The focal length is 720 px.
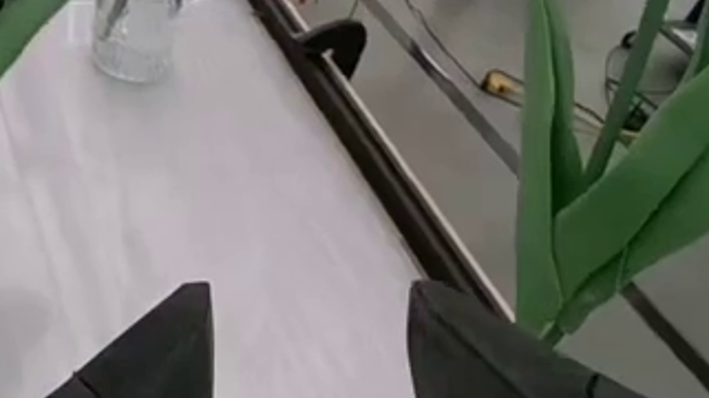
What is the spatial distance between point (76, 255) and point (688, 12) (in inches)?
144.69

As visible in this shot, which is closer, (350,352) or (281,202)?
(350,352)

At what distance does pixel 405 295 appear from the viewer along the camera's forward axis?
480mm

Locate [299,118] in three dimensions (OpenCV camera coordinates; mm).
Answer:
(-47, -66, 585)

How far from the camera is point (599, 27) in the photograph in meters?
3.166

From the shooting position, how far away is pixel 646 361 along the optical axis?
1790 millimetres

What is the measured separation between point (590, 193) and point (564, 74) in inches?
1.34

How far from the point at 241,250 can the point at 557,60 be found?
0.293m

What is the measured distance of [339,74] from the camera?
0.624m

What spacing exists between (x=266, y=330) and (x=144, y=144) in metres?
0.172

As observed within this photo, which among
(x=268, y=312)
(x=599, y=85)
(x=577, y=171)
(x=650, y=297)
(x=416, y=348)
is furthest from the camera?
(x=599, y=85)

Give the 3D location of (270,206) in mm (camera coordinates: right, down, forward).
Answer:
(-60, 5, 497)

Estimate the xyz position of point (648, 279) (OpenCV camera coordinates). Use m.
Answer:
(0.764, 0.213, 2.021)

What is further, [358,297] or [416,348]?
[358,297]

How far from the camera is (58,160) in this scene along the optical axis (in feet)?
1.505

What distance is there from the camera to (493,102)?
8.017 ft

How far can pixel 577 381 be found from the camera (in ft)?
0.251

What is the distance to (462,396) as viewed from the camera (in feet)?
0.282

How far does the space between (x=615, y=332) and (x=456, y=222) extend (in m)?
0.456

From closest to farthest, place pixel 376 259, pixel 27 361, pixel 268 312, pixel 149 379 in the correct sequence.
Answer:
pixel 149 379 → pixel 27 361 → pixel 268 312 → pixel 376 259

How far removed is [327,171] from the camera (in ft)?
1.793

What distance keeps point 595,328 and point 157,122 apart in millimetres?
1522

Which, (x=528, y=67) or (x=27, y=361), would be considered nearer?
(x=528, y=67)
